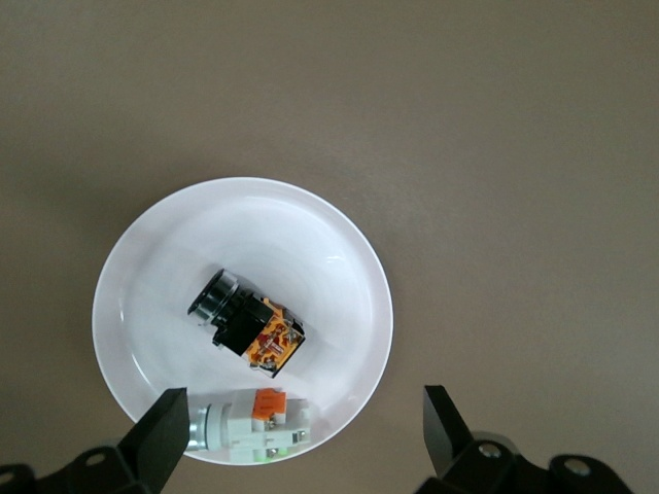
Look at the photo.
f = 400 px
Q1. From the wrist cam's point of view, where is the white plate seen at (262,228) relative to the gripper's aim, horizontally and vertically in mm?
A1. 33 mm left and 61 mm up in the gripper frame.

Q2. Approach-axis distance from fingertips to the white plate, please. [mm]
A2. 100 mm from the fingertips.

